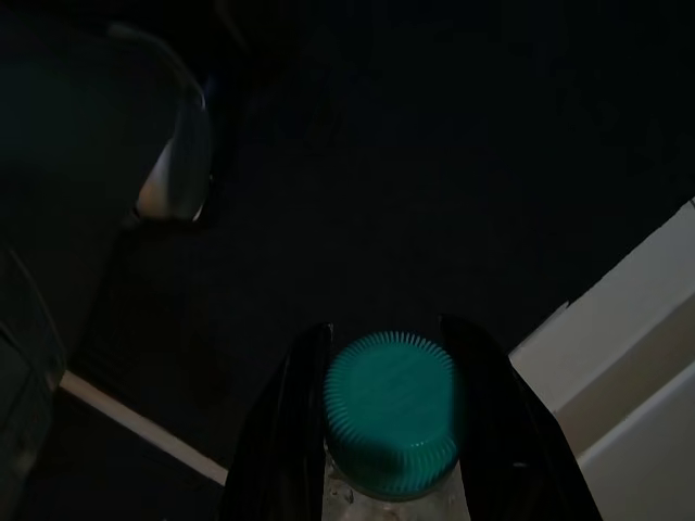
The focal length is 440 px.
* **depth to the teal ribbed cap @ <395, 410> (inches):** 3.1
* **the teal ribbed cap @ <395, 410> → the spot at <352, 78> length (inches):** 19.4
* **the spot at <366, 248> z-depth (inches):** 22.5
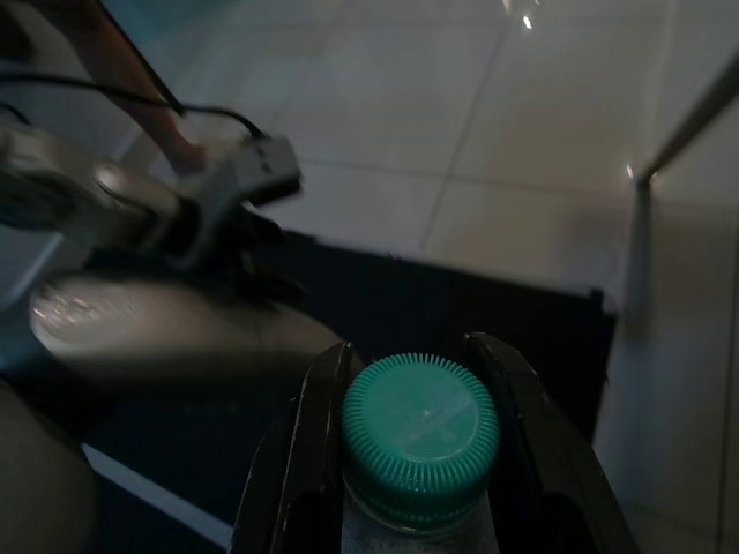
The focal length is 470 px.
* **depth to the spot at <195, 317> (inches):** 12.7
* **the spot at <172, 327> → the teal cap @ <420, 425> length (inches):** 10.8
* **the spot at <172, 327> z-depth (inches):** 12.2
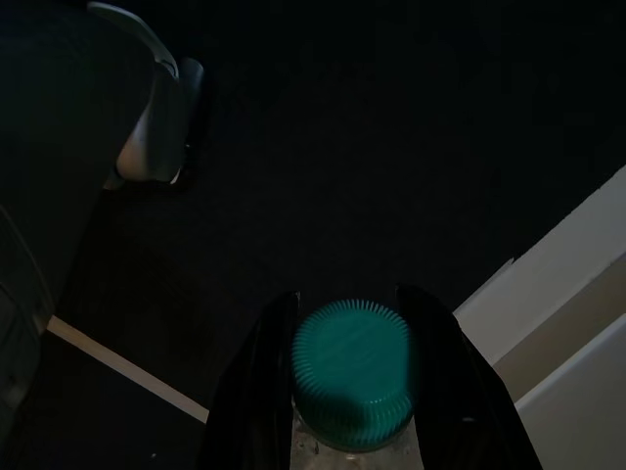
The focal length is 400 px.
* **depth to the spot at <244, 74> (inches):** 19.6
* **the spot at <201, 229> → the black mat @ <342, 147> length (inches):** 9.2
* **the black mat @ <342, 147> z-depth (inches):** 21.3
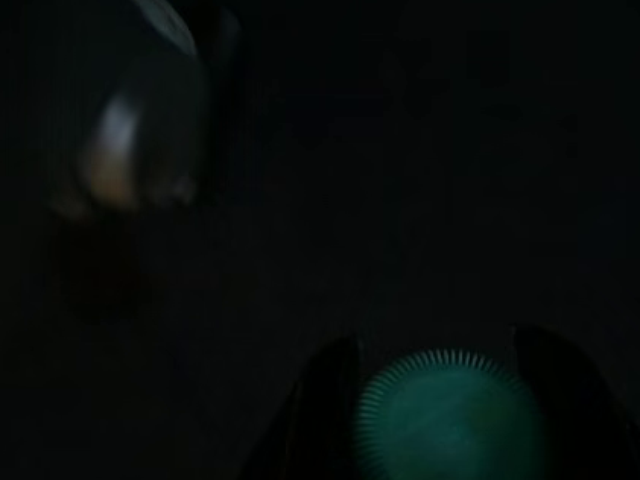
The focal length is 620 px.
* **depth to the bottle @ <452, 462> (inches):** 3.0
* **the spot at <440, 167> → the bottle @ <452, 462> length (inches):** 19.0
* **the spot at <281, 72> z-depth (inches):** 19.8
